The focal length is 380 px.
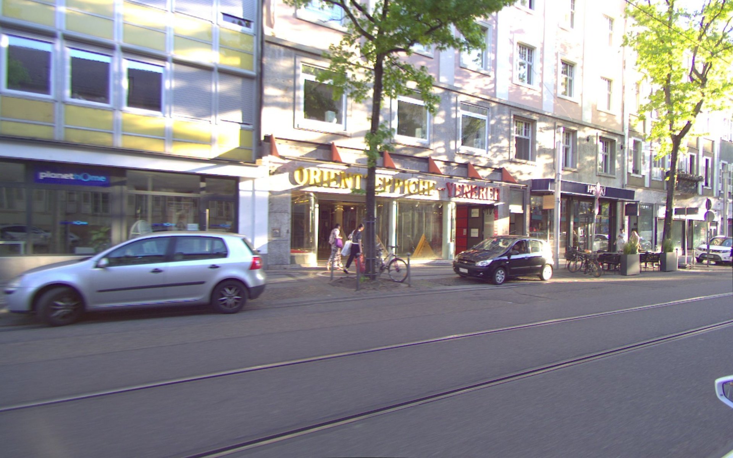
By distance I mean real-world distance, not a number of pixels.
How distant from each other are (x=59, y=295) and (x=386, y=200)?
11687 mm

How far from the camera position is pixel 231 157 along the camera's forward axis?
12441mm

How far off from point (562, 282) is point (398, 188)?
23.4 feet

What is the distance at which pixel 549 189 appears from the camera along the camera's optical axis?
19.1 m

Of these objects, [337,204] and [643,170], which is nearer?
[337,204]

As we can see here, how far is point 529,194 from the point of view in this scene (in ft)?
69.1

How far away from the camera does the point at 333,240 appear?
13.3 m

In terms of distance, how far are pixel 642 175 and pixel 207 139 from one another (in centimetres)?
2792

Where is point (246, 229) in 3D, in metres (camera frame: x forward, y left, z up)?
(12.82, 4.19, 0.08)

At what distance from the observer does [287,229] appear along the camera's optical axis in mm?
13479

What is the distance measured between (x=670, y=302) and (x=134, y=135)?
14.5 metres

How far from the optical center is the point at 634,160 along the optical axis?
25.8m

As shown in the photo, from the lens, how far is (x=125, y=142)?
1101 cm

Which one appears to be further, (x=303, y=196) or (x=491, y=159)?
(x=491, y=159)

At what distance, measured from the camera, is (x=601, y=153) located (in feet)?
78.9

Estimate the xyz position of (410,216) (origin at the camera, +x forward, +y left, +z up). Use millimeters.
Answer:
(23341, -2547, 937)

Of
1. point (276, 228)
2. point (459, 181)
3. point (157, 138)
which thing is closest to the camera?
point (157, 138)

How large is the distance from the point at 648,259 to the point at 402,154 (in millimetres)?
15166

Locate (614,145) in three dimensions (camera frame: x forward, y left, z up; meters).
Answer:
(24.08, -15.70, 5.30)

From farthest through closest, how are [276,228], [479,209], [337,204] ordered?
[337,204], [479,209], [276,228]

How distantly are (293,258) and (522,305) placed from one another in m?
8.45

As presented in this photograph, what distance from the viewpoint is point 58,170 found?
34.0 feet

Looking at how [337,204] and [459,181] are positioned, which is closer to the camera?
[459,181]
